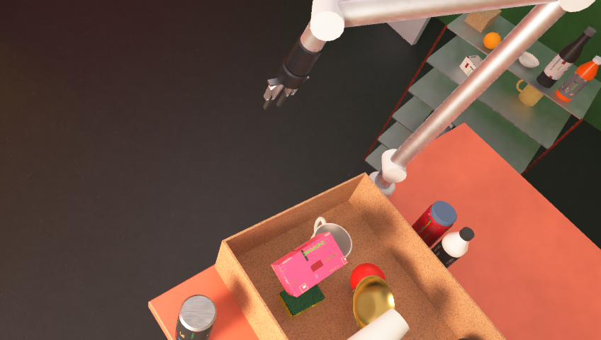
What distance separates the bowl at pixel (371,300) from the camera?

I'd estimate 97.6 cm.

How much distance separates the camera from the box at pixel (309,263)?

Depth: 87.7 cm.

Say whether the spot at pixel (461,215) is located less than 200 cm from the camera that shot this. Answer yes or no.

Yes

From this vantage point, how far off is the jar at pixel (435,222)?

About 107.1 cm from the camera.

